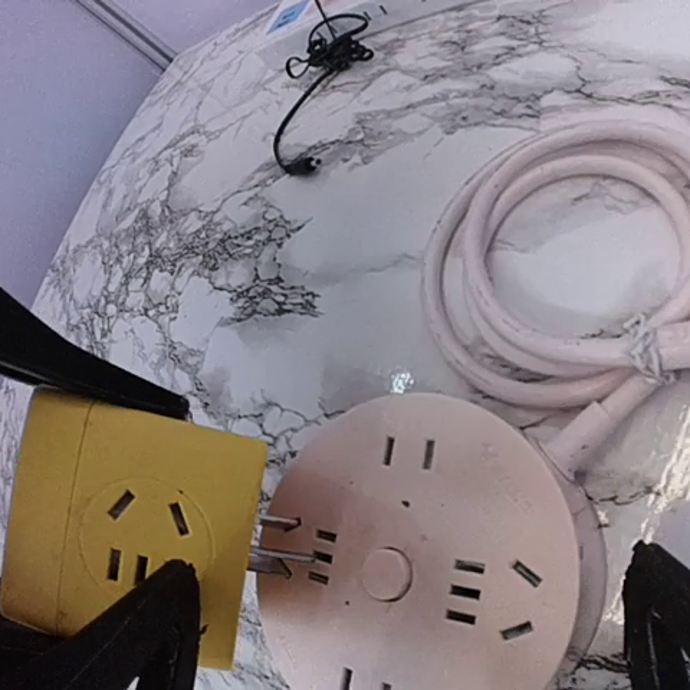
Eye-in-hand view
Query: If I widen the canvas only on the side opposite where the long white power strip lies relative to the gripper, do I extend the left or right edge?
[A] left
[B] right
Result: [B] right
Query: A shout from the camera bounces off each object. Which of the long white power strip or the plug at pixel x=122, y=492 sends its echo back quicker?
[A] the plug
[B] the long white power strip
Result: [A] the plug
Query: Would nudging the camera leftward bring the plug closer to the middle of the view?
[A] yes
[B] no
Result: [A] yes
Query: Reading the image from its top edge downward, does the plug come after the long white power strip?
[A] no
[B] yes
Result: [B] yes
Query: Would someone who claims the plug lies right of the image centre be mistaken?
[A] no
[B] yes
Result: [B] yes
Query: In a nearest-first ordering of the plug and the long white power strip by distance from the camera, would placing the long white power strip first be wrong or correct?
[A] wrong
[B] correct
Result: [A] wrong
